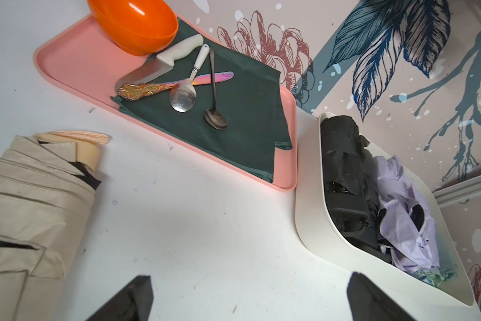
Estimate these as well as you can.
Is moving up or moving down in the wrist cam view what aims the gripper at the green cloth at (249, 96)? Answer in JSON.
Answer:
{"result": "up"}
Up or down in the image to point at the pink tray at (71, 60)? Answer in JSON.
Answer:
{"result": "up"}
From the tips of the fingers, how far forward along the approach axis is the green cloth at (249, 96)? Answer in m. Answer in JSON.
Answer:
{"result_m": 0.362}
left or right of the gripper, the pink tray? Answer in JSON.
Answer:
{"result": "left"}
How far is the pink tray from where the picture was taken? Answer in m. Answer in JSON.
Answer:
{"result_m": 0.262}
The gripper needs to line up with the green cloth at (249, 96); what side-to-side move does that take? Answer in m. Answer in JSON. Count right as positive.
Answer:
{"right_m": -0.003}
